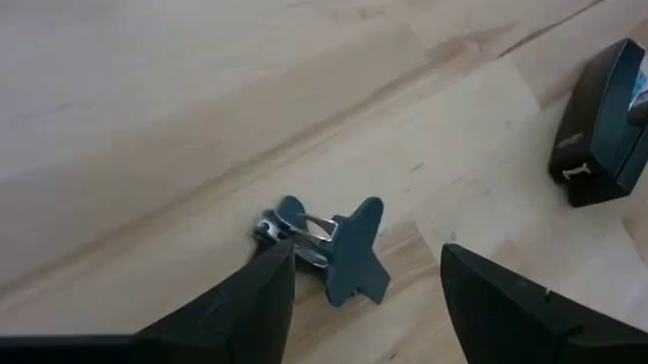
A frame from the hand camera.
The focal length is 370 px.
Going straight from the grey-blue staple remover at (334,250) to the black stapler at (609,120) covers 7.3 inches.
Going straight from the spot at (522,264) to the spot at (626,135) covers 4.0 inches.
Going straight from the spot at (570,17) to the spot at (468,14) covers 4.1 inches.
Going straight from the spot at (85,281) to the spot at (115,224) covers 0.8 inches.
